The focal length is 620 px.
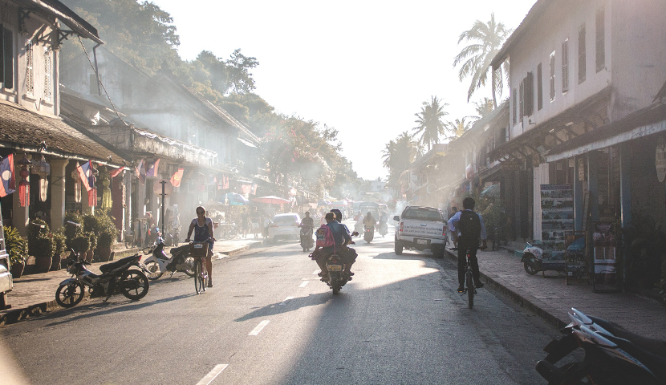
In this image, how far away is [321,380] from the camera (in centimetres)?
608

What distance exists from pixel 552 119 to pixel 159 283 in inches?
464

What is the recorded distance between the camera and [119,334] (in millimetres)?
8773

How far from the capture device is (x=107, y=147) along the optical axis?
2108 cm

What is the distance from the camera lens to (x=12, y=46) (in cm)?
1834

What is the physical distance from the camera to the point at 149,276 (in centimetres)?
1706

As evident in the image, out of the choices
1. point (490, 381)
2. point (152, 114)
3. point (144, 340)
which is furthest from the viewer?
point (152, 114)

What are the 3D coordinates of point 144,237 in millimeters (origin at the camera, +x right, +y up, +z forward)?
(-7660, -1838, 25219)

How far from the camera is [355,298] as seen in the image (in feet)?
40.1

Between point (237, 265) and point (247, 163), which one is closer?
point (237, 265)

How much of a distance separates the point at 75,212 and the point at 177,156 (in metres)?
11.3

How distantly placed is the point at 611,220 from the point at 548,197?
2326 millimetres

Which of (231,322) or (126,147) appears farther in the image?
(126,147)

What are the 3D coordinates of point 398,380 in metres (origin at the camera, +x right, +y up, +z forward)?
(0.64, -1.84, 6.09)

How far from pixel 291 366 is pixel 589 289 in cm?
817

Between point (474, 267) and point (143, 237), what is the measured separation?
17211mm

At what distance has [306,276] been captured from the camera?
1666 cm

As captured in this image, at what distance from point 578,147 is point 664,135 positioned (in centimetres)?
171

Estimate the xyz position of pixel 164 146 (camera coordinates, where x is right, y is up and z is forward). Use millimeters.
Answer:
(-7882, 2163, 29172)

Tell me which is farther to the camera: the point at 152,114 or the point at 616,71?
the point at 152,114

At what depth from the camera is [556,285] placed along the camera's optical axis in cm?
1360

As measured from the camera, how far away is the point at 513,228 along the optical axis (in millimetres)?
28766

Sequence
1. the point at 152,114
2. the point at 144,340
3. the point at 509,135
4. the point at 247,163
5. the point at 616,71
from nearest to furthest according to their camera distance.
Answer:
the point at 144,340 < the point at 616,71 < the point at 509,135 < the point at 152,114 < the point at 247,163
